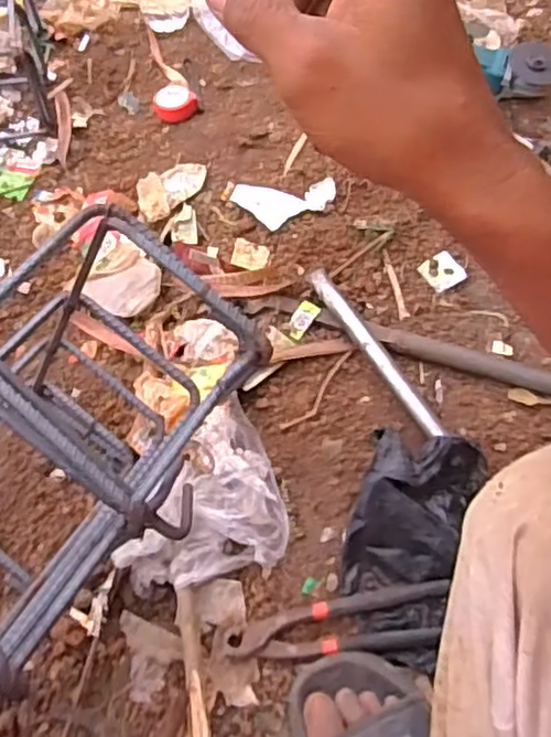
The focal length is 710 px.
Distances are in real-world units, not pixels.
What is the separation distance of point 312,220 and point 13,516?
0.506 metres

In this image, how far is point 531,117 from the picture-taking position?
104.5cm

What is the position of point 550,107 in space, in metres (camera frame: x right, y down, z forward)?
(0.431, -0.407, 1.050)

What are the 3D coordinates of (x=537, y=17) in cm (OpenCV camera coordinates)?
(45.7, -60.8, 114.0)

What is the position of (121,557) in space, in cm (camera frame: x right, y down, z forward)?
(-14.5, 17.2, 71.5)

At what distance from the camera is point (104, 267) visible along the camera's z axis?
92.2cm

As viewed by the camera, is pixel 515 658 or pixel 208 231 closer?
pixel 515 658

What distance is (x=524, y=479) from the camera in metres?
0.342

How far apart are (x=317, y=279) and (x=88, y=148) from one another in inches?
16.86

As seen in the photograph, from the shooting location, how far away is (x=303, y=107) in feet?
0.737

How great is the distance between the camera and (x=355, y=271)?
0.904m

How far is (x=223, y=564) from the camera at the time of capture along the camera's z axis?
73.5 centimetres

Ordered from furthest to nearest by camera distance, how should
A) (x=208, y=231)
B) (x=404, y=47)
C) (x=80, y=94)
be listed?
(x=80, y=94) → (x=208, y=231) → (x=404, y=47)

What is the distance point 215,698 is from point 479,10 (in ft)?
3.512

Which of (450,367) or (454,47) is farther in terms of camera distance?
(450,367)

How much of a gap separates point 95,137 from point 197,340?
410 millimetres

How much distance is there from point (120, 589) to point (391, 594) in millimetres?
260

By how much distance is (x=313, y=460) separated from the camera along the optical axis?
80.8cm

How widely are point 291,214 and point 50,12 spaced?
607mm

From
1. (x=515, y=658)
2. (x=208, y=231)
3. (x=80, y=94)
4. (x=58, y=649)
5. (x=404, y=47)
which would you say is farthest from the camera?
(x=80, y=94)

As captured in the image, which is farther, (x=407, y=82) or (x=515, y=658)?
(x=515, y=658)

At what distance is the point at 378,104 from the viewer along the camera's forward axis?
22.1 cm

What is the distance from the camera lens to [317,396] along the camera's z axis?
0.836m
